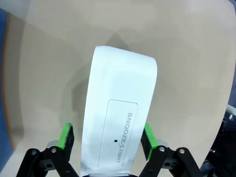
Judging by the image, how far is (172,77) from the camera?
0.538 feet

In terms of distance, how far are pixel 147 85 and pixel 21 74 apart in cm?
16.6

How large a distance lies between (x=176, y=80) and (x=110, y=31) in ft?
0.343

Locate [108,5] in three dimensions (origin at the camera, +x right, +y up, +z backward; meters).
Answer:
(-0.012, 0.103, -0.139)

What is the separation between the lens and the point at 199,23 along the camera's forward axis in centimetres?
14.8

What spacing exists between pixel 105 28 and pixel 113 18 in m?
0.015

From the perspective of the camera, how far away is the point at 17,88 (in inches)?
6.02

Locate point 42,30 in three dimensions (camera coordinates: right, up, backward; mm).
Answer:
(-97, 78, -139)

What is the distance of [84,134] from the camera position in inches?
3.60

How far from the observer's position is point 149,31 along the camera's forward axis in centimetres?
14.9

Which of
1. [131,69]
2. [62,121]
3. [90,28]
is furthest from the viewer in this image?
[62,121]

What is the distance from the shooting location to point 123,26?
0.146 meters

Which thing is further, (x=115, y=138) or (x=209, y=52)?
(x=209, y=52)

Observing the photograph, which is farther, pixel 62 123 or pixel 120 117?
pixel 62 123

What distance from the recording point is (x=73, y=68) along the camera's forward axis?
6.06 inches

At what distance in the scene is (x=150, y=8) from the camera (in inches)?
5.60

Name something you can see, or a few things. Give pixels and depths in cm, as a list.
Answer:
- tan table [191, 73]: 16.4 cm

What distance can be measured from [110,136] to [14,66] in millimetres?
165
